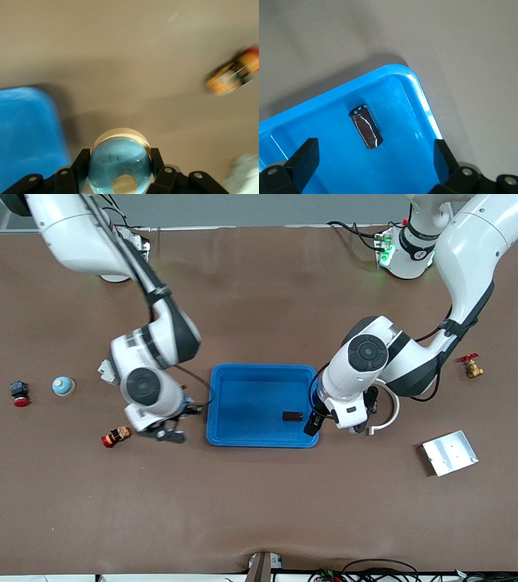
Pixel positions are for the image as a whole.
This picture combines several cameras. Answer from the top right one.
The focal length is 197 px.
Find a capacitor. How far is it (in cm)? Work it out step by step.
Location: (366, 126)
Endpoints: (356, 108), (377, 146)
Size in pixels = √((377 - 356)² + (146 - 108)²) = 43 px
Physical size ≈ 6.6 cm
Depth = focal length × physical size / size in pixels = 197 × 6.6 / 43 = 30.2 cm
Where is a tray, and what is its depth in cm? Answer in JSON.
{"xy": [326, 96], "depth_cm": 26.0}
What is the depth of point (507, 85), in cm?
31.4
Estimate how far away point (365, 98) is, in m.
0.30
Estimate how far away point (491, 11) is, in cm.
28.2
